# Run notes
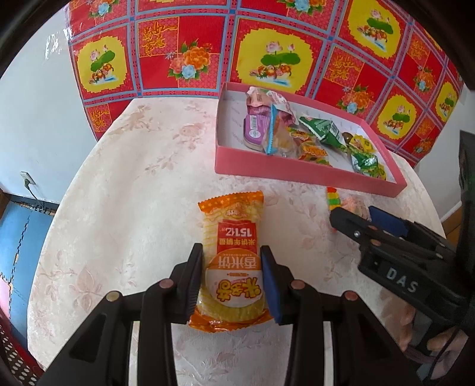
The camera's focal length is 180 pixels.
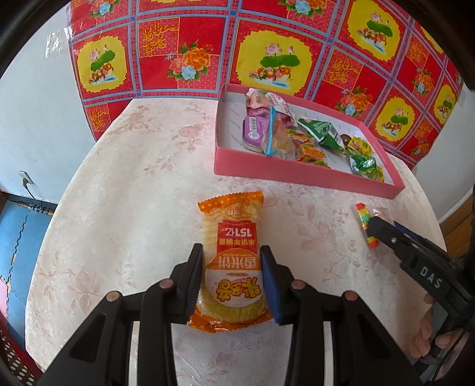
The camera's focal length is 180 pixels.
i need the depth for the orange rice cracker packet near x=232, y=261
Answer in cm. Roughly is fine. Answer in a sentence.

The depth is 10 centimetres.

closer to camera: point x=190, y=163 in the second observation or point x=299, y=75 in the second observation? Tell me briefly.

point x=190, y=163 in the second observation

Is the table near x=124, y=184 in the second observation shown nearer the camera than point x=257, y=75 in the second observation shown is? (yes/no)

Yes.

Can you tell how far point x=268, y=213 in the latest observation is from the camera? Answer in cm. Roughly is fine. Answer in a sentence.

It's 16 centimetres away.

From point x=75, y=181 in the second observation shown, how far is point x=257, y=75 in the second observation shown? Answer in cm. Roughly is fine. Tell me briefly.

About 29 centimetres.

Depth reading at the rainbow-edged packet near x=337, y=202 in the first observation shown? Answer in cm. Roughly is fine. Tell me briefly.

Somewhere near 16 centimetres.

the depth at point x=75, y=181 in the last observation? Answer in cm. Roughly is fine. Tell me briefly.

14 centimetres.

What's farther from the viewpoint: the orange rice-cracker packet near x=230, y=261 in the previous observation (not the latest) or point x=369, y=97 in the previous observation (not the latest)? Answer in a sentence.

The more distant is point x=369, y=97 in the previous observation (not the latest).

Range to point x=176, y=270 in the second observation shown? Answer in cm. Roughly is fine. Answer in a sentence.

Its depth is about 9 centimetres.

